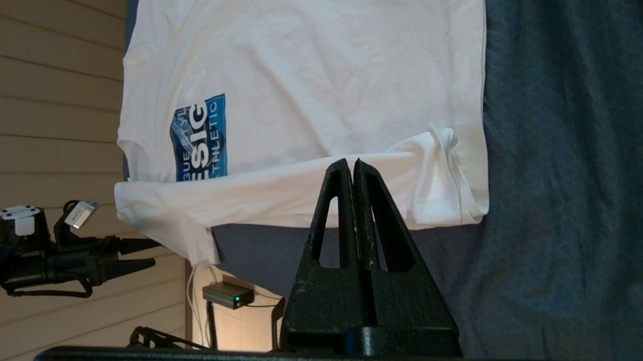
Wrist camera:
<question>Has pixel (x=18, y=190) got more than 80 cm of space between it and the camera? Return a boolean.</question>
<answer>true</answer>
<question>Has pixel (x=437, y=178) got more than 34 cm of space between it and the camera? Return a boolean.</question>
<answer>false</answer>
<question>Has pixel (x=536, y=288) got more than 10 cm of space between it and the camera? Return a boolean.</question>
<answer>true</answer>
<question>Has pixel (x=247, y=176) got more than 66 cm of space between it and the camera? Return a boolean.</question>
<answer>false</answer>
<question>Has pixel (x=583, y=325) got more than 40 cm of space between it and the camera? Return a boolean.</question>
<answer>false</answer>
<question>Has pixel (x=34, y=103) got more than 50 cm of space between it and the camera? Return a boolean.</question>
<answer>true</answer>
